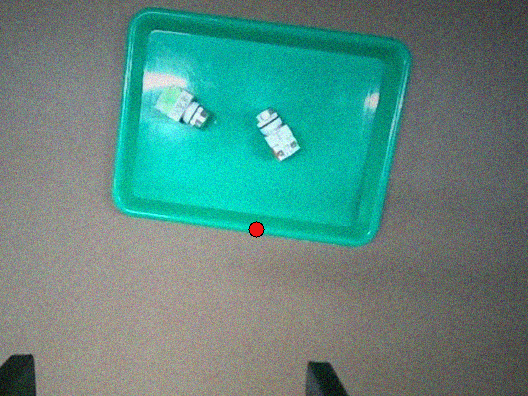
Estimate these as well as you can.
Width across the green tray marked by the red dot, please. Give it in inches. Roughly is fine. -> Around 13 inches.
